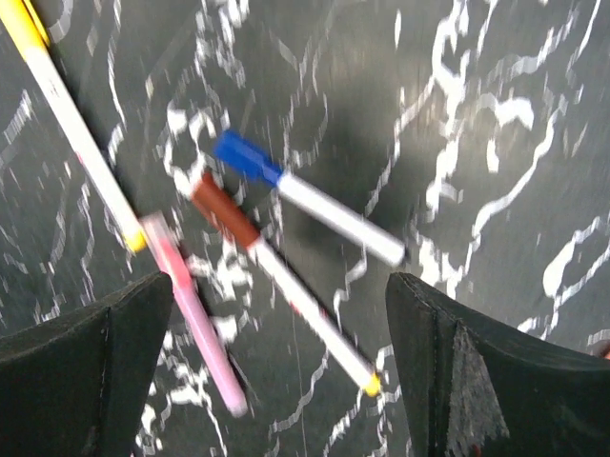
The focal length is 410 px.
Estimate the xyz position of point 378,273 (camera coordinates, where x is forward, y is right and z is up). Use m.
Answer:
(0.206, 0.037, -0.023)

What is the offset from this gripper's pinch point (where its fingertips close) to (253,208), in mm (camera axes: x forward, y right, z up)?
(55, -16, 29)

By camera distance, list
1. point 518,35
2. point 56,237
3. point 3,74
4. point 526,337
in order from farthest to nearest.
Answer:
1. point 56,237
2. point 3,74
3. point 518,35
4. point 526,337

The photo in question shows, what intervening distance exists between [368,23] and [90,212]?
16.6cm

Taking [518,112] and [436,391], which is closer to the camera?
[436,391]

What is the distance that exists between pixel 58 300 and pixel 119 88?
0.127 meters

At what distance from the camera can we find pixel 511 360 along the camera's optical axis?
0.217 ft

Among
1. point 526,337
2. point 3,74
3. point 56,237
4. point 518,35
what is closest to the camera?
point 526,337

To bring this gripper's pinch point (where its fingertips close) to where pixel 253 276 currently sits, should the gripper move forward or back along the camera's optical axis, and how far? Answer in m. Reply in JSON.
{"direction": "forward", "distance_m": 0.066}

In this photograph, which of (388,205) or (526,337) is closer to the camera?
(526,337)

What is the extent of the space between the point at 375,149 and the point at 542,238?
0.088m

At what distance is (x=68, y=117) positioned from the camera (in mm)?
194

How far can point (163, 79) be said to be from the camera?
192 millimetres

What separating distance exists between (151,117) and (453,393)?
0.176 meters

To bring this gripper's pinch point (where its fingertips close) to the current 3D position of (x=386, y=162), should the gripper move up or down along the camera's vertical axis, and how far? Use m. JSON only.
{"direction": "up", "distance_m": 0.049}

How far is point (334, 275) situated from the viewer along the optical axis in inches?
8.24

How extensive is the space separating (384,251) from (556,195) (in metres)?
0.080

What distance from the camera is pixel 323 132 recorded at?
190mm

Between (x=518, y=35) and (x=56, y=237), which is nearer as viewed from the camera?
(x=518, y=35)

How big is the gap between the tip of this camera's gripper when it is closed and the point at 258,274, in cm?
6.7

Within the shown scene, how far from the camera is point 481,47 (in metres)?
0.172

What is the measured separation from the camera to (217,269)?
216mm

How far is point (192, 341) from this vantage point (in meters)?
0.231

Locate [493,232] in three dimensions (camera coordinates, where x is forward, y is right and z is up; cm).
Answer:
(19.3, 8.8, -0.2)

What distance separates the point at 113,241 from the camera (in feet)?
0.718

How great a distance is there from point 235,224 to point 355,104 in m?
0.078

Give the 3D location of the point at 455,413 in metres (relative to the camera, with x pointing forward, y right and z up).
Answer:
(0.088, 0.032, -0.040)
